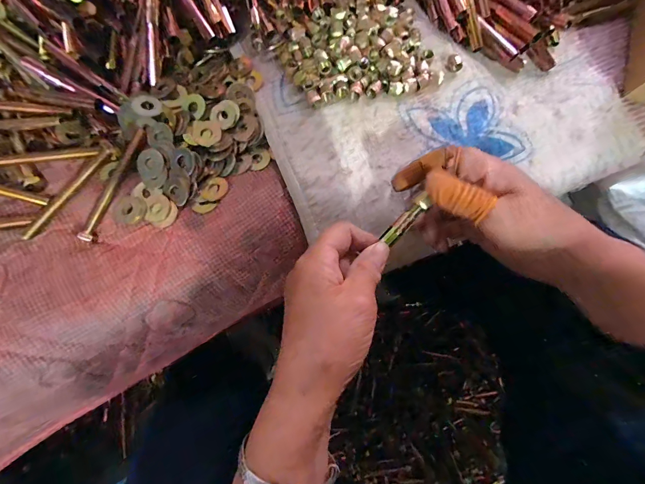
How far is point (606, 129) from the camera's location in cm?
31.4

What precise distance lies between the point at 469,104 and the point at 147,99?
0.296 meters

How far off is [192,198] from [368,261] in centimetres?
16.3

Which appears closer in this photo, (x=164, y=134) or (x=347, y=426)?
(x=164, y=134)

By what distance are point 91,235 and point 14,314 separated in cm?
7.9

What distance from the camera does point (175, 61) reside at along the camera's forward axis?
0.990 feet

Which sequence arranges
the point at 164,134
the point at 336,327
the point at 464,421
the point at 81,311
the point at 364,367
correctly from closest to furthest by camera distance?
1. the point at 336,327
2. the point at 81,311
3. the point at 164,134
4. the point at 464,421
5. the point at 364,367

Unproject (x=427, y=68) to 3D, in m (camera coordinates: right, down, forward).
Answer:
(0.100, -0.166, 0.307)

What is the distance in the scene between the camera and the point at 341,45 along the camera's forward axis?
11.58 inches

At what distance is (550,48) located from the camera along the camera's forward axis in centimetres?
33.7

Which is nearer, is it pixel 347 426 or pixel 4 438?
pixel 4 438

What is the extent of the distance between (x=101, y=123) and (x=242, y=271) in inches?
7.41

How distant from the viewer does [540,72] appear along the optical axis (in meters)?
0.334

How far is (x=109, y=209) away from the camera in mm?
274

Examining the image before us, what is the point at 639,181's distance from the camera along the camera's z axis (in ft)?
1.099

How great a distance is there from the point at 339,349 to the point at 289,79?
251 mm

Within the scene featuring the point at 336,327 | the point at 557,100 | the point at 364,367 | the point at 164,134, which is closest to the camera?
the point at 336,327

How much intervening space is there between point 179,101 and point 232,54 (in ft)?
0.243

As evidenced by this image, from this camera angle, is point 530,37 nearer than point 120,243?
No

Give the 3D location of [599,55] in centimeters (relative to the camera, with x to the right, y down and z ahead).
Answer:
(29.1, -19.7, 33.8)

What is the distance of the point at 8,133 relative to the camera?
0.919 feet

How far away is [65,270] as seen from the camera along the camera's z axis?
0.257 m

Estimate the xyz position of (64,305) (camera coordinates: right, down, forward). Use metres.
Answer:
(-0.203, 0.050, 0.252)
